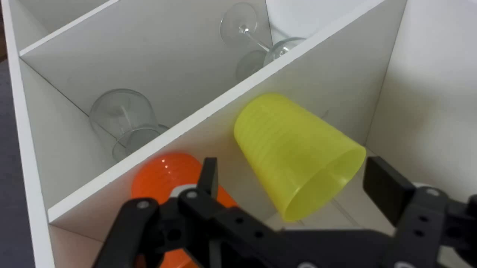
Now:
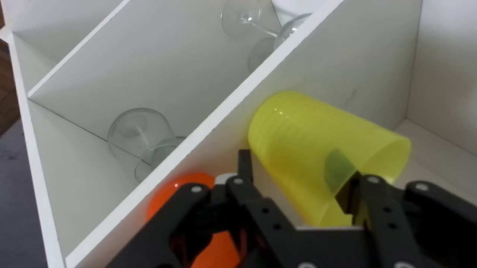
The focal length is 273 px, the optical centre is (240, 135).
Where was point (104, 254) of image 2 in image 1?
[86, 211]
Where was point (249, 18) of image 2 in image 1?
[246, 29]
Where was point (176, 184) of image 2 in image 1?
[164, 159]
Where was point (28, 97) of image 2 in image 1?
[19, 56]
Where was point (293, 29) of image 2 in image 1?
[284, 48]
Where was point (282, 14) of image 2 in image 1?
[275, 32]
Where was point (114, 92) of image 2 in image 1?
[105, 70]
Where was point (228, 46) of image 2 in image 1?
[222, 50]
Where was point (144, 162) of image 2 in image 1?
[120, 143]
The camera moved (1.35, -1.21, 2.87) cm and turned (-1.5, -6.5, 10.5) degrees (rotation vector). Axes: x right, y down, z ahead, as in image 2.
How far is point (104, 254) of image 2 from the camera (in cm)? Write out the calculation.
In image 1: (86, 211)
Lens distortion: small
Corrected for the turn = (86, 211) rotated by (1.5, 6.5, -10.5) degrees = (140, 222)
Shift in x = 140 − 104 = 36 px
Pixels from centre = 140 − 240 = -100 px
Depth = (focal length × move right − pixels from centre × move ahead) ÷ shift = (273 × 1.35 − (-100) × 2.87) ÷ 36 = (368.55 − (-287)) ÷ 36 = 655.55 ÷ 36 = 18.2 cm
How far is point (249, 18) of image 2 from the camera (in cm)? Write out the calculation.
In image 1: (246, 29)
Lens distortion: small
Corrected for the turn = (246, 29) rotated by (1.5, 6.5, -10.5) degrees = (257, 18)
Shift in x = 257 − 249 = 8 px, too small to triangulate
Depth by eye ≈ 45.2 cm
